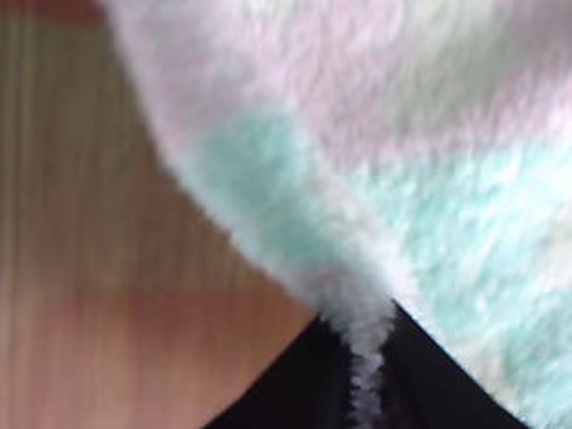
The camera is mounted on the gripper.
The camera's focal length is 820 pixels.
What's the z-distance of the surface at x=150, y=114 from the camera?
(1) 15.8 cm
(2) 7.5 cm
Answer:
(1) 15.8 cm
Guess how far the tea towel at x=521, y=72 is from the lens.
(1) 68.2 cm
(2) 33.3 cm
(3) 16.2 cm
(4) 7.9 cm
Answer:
(3) 16.2 cm
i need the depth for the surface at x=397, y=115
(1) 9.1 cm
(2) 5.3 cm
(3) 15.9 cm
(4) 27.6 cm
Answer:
(3) 15.9 cm
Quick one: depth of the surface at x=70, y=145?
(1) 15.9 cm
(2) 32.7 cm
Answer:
(1) 15.9 cm
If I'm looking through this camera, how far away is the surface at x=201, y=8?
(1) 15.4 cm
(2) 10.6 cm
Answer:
(1) 15.4 cm
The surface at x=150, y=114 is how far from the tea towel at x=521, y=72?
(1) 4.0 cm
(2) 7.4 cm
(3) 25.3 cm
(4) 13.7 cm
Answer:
(2) 7.4 cm
